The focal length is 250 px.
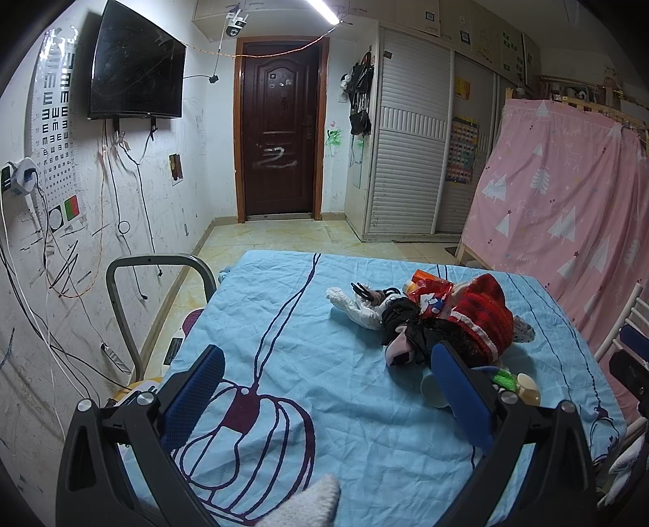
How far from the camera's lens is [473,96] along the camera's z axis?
162.0 centimetres

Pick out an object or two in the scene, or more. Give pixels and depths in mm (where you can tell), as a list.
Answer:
- orange packet [429,283]: 278 mm
- black plastic bag [405,320]: 225 mm
- white crumpled bag [357,307]: 268 mm
- green scrap [505,379]: 142 mm
- blue-clothed table [308,345]: 247 mm
- pink curtain [568,194]

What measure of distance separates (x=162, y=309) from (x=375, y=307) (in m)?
1.408

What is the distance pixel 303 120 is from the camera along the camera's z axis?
218.9cm

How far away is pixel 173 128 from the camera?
1.246m

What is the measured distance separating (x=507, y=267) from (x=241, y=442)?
68.54 inches

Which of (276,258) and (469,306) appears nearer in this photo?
(469,306)

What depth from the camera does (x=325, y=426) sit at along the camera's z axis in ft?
0.560

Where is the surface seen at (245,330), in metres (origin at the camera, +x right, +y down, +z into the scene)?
(-0.088, 0.059, 0.257)

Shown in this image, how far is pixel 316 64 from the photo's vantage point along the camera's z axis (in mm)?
1852

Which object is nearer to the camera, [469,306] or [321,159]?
[469,306]

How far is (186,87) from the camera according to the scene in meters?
1.257

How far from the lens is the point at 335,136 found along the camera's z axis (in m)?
2.234

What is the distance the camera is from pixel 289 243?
2.186 metres

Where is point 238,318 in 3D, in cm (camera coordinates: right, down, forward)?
(-10.0, 4.8, 27.3)

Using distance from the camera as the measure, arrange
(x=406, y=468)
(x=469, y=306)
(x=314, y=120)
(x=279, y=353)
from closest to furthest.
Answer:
(x=406, y=468), (x=469, y=306), (x=279, y=353), (x=314, y=120)

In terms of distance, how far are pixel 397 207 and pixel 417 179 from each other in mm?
325

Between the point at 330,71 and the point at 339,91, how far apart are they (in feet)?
0.795
